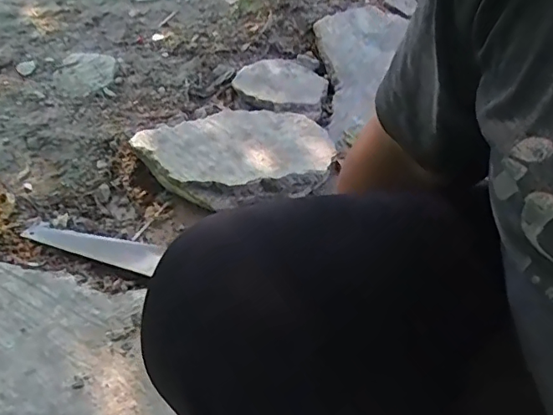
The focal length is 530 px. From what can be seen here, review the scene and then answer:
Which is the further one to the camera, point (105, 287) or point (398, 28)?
point (398, 28)

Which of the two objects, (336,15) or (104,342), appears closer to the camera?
(104,342)

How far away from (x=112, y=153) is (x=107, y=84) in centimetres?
28.3

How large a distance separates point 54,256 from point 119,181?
0.20 m

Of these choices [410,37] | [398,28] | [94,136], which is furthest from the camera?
[398,28]

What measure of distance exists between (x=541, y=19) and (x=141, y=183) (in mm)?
826

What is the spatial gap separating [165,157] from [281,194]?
0.728 ft

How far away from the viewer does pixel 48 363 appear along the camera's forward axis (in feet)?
2.31

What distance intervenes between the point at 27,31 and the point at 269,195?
37.84 inches

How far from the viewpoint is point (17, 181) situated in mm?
972

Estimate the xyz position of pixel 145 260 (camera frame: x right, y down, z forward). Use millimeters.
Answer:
(-215, 87, 851)

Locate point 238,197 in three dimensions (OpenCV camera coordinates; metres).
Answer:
(-0.066, -0.017, 0.900)

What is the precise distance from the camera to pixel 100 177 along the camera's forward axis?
38.43 inches

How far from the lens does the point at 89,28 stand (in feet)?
4.82

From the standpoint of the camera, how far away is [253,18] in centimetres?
148.2

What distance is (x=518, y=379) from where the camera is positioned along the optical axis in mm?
365

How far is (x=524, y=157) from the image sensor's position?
0.801 ft

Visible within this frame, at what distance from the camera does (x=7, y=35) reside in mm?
1431

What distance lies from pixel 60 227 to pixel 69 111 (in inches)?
13.09

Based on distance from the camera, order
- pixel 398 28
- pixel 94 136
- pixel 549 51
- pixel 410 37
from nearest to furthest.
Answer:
pixel 549 51
pixel 410 37
pixel 94 136
pixel 398 28

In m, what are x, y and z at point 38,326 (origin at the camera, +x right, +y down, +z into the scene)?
(-0.341, 0.170, 0.739)

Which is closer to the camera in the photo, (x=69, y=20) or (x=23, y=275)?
(x=23, y=275)

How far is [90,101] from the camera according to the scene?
1.15 metres
